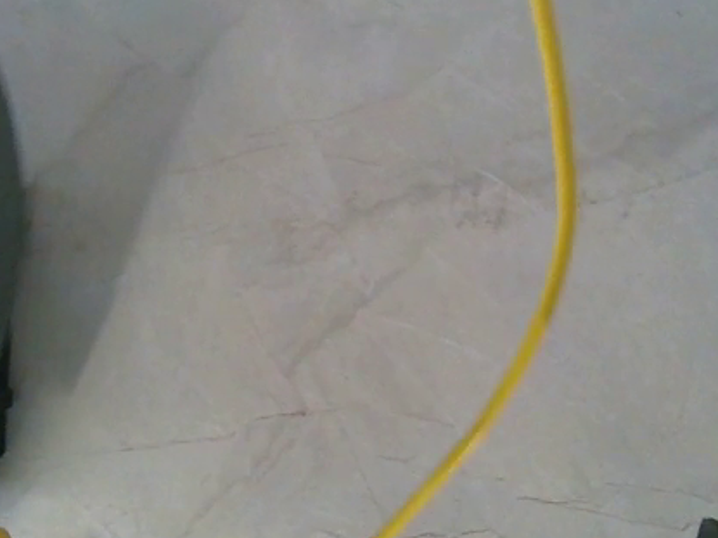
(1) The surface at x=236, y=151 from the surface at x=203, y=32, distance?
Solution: 62 mm
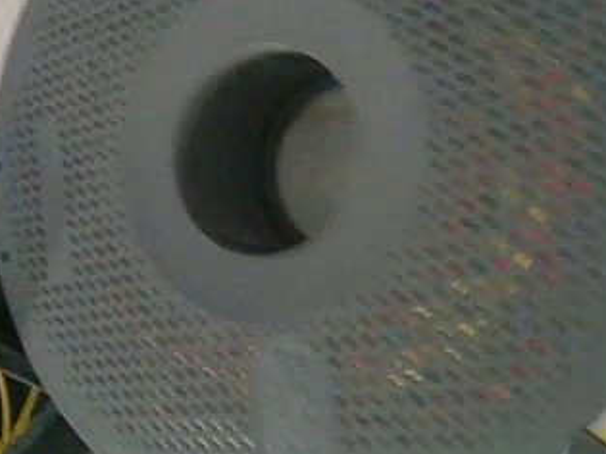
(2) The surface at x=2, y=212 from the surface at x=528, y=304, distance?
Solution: 159 mm
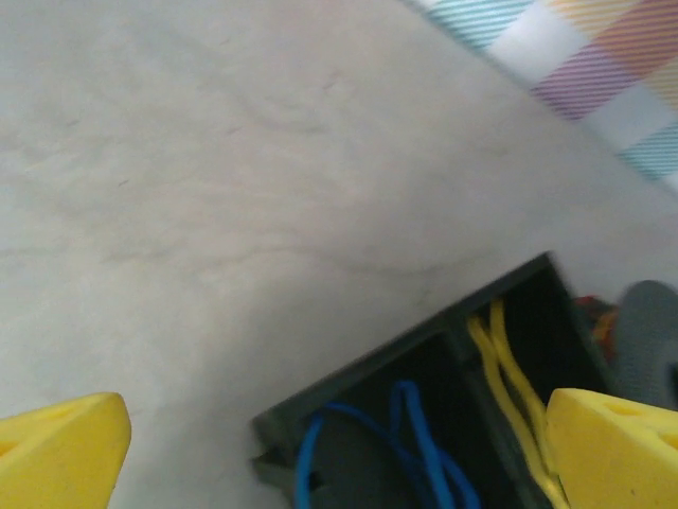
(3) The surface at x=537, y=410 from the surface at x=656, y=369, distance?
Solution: 181 mm
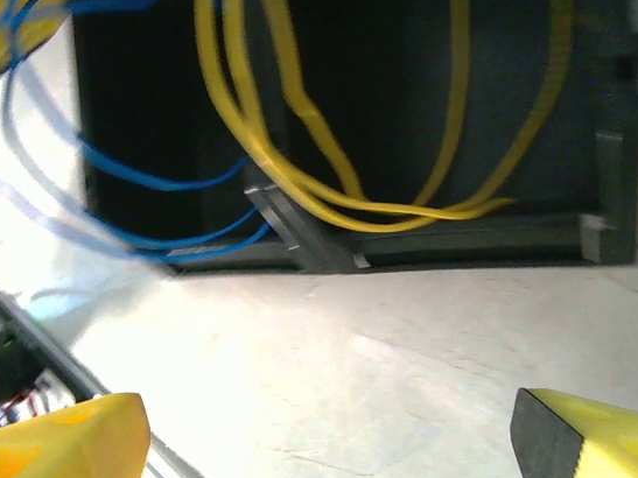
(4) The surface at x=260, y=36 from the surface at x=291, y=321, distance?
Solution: 153 mm
